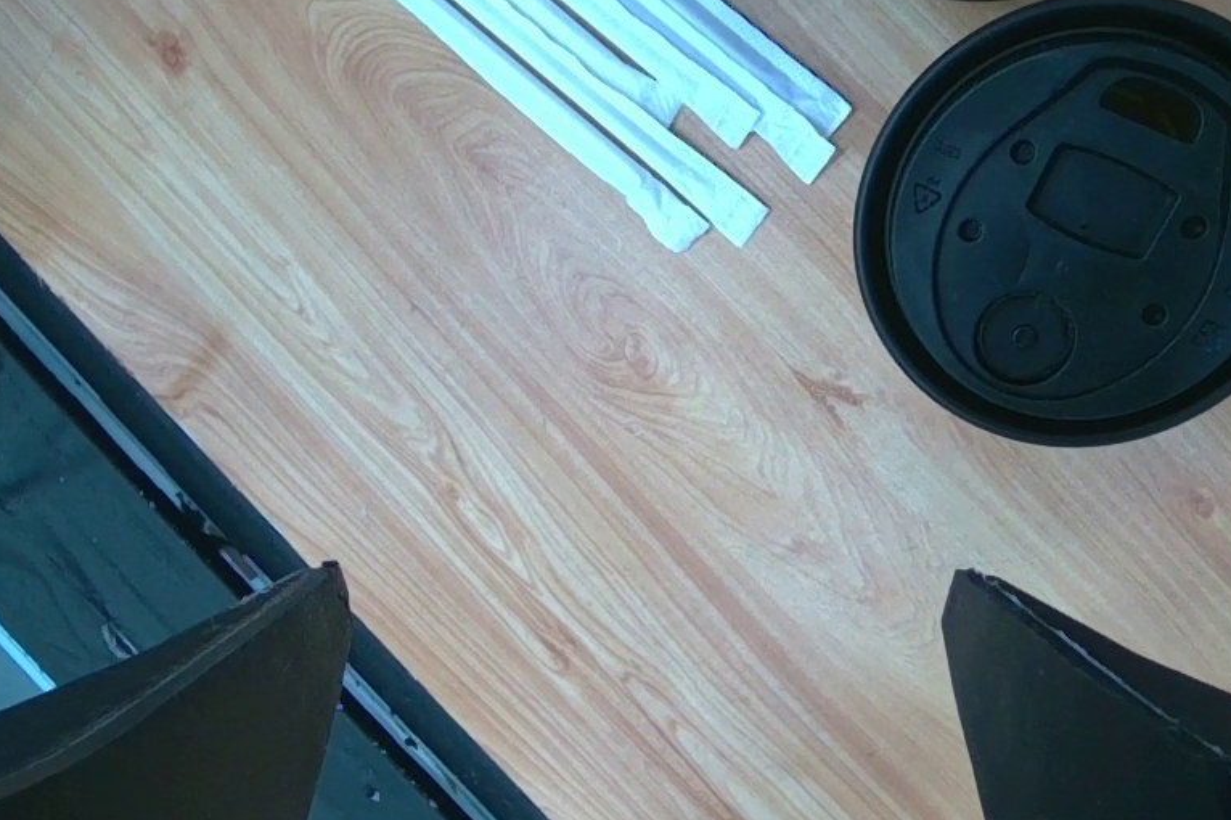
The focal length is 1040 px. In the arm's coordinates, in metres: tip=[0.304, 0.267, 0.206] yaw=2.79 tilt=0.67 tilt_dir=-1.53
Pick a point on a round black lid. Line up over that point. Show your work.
Round black lid: at (1093, 209)
Where the gripper would land: (829, 370)
Gap right in the image ~ 0.063 m
Gap up in the image ~ 0.051 m
Image right, in the arm's axes = (cos(yaw), sin(yaw)) = (cos(2.79), sin(2.79)) = (-0.939, 0.344)
Image up, in the arm's axes = (-sin(yaw), cos(yaw)) = (-0.344, -0.939)
Move = gap right * image right + gap up * image up = 0.063 * (-0.939, 0.344) + 0.051 * (-0.344, -0.939) = (-0.077, -0.026) m
New position = tip + move = (0.304, 0.267) + (-0.077, -0.026) = (0.227, 0.241) m
Length of the move = sqrt((-0.077)**2 + (-0.026)**2) = 0.081 m
Already lined up (within 0.02 m)? 0.081 >= 0.02, so no
